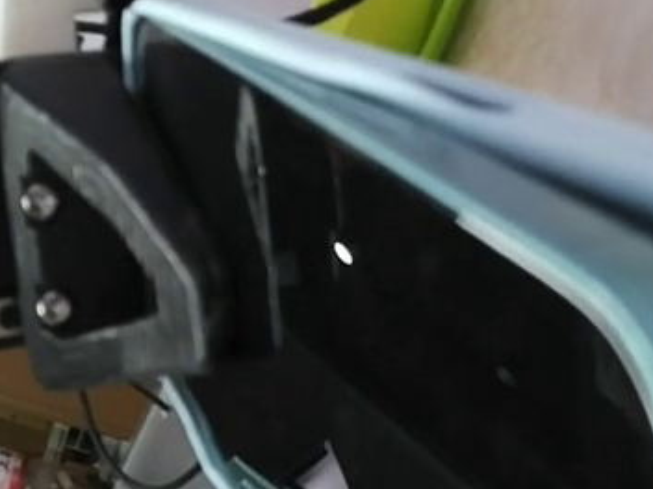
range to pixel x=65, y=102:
0.166 m
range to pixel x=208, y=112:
0.132 m
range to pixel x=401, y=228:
0.083 m
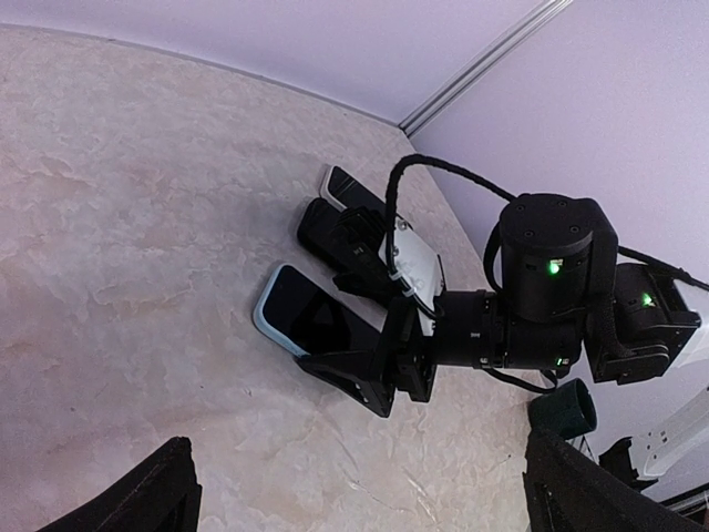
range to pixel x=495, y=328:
0.249 m
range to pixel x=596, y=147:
0.615 m
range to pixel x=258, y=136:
0.436 m
